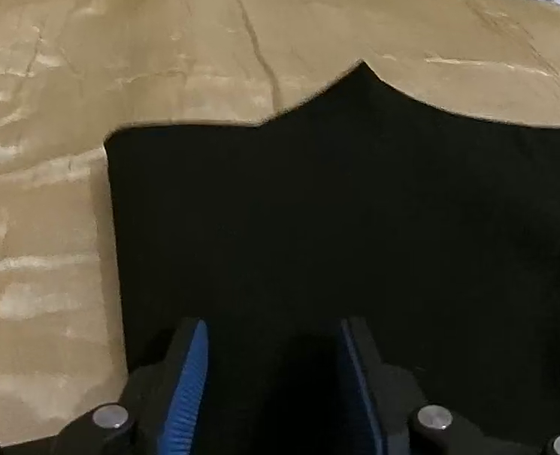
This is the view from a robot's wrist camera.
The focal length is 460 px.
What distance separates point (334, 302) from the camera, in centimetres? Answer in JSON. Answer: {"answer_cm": 14.2}
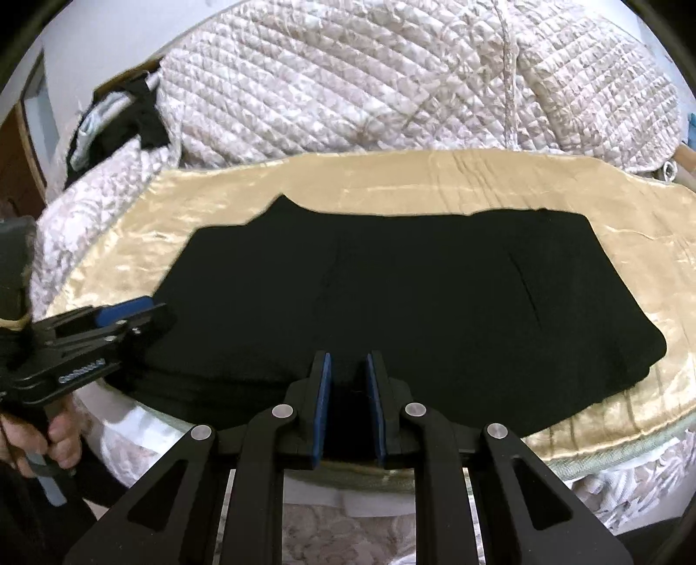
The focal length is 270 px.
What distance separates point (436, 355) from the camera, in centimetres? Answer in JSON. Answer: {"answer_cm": 12.7}
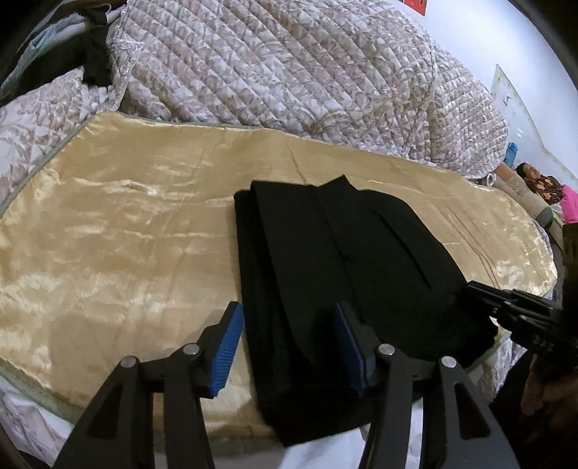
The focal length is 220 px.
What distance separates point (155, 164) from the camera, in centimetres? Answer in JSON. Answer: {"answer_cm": 24.3}
